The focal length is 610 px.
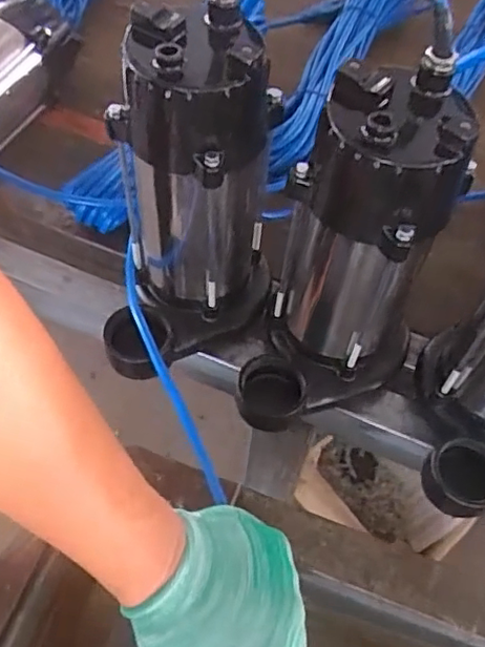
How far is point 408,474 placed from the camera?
120.9cm

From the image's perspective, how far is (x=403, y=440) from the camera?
497 mm

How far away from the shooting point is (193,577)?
344 mm

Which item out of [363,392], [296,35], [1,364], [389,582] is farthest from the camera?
[296,35]

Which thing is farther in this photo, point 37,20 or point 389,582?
point 37,20

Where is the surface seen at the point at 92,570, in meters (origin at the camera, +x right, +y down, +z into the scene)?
(-0.081, 0.135, 0.326)

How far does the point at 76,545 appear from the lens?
0.312 metres

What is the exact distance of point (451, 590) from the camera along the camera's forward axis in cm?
42.8

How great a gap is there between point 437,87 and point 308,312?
219 mm

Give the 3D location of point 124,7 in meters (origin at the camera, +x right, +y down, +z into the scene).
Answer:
(-0.145, -0.385, 0.784)

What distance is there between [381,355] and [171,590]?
0.824 feet

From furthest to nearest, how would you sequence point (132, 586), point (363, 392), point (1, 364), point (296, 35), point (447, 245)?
point (296, 35) → point (447, 245) → point (363, 392) → point (132, 586) → point (1, 364)

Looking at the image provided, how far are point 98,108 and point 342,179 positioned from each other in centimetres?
43.0

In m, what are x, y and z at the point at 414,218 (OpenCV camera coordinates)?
(0.100, -0.060, 0.361)

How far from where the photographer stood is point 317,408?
48.5 cm

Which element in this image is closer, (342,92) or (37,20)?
(342,92)

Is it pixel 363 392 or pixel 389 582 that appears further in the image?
pixel 363 392

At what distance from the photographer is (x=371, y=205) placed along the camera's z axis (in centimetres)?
35.5

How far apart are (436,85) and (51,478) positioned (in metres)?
0.293

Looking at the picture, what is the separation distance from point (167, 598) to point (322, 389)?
0.207 meters

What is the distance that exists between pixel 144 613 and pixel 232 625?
0.051 meters

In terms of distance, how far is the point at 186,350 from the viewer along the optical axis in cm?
50.6

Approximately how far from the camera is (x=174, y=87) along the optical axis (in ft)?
1.165
